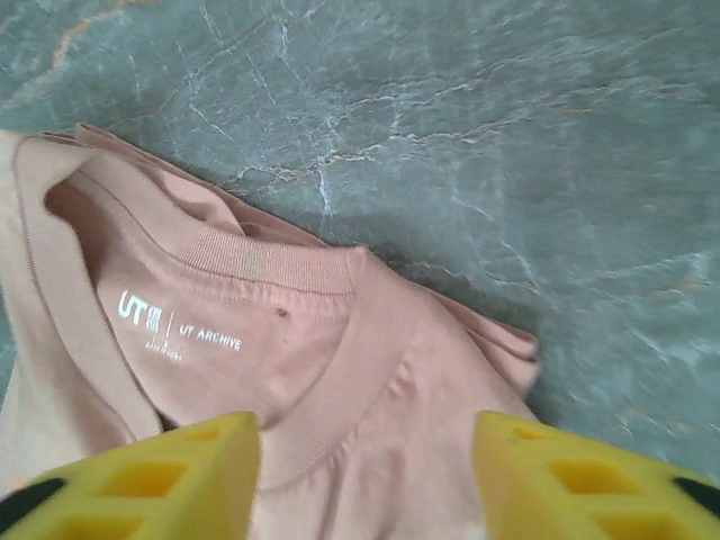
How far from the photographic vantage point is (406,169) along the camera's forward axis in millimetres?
171

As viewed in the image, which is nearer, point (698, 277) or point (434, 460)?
point (698, 277)

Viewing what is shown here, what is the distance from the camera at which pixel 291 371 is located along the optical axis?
0.598ft

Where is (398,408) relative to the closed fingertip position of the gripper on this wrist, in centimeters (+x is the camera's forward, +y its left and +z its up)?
(7.8, -1.3, -2.0)

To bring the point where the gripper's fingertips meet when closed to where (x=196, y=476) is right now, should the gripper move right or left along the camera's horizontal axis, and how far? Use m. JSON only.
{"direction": "left", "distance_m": 0.025}

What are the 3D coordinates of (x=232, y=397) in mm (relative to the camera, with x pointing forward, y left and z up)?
(183, 55, -55)

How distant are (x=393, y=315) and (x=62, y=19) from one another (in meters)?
0.22

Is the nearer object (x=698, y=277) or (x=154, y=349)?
(x=698, y=277)

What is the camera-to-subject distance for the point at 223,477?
7.2 cm

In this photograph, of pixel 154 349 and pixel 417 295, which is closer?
pixel 417 295

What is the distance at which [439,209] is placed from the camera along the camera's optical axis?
0.552 feet

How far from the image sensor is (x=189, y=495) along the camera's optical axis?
6.0cm

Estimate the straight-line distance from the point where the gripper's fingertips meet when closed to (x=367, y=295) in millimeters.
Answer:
71

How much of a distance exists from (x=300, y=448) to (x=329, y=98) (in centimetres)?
14.0

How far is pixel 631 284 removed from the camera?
0.492ft

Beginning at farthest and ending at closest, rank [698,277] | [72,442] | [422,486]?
1. [72,442]
2. [422,486]
3. [698,277]

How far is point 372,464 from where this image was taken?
0.553 ft

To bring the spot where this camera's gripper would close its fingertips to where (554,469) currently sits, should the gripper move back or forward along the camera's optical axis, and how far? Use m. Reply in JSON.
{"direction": "back", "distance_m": 0.025}

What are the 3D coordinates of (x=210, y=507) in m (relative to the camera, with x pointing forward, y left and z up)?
(0.066, 0.023, -0.037)

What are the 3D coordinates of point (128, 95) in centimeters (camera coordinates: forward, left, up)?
(20.9, 11.3, 8.2)

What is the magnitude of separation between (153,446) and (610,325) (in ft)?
0.48

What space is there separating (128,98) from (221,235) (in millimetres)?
95

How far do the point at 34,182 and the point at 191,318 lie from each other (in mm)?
81

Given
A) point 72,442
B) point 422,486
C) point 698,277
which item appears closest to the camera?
point 698,277

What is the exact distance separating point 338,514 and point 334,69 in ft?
0.57

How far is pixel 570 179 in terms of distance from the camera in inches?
6.03

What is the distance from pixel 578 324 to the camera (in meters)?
0.16
